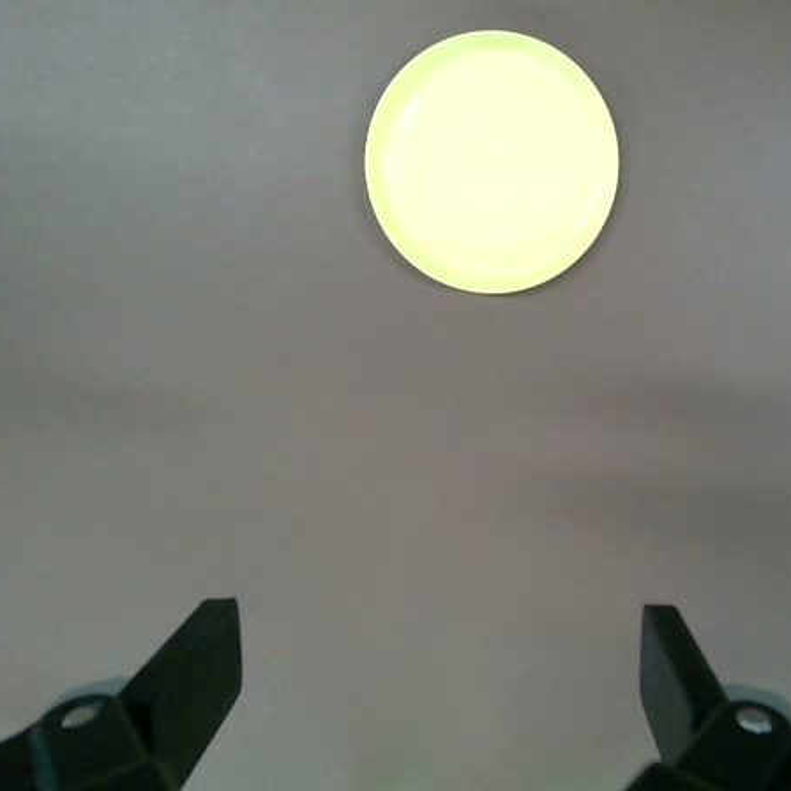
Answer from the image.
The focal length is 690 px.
Is the gripper currently to the right of the yellow plate seen at x=491, y=159, so that it must move left? Reply YES or NO.
Answer:
NO
What is the distance between the camera and the yellow plate seen at x=491, y=159, in metres?
Answer:
0.508
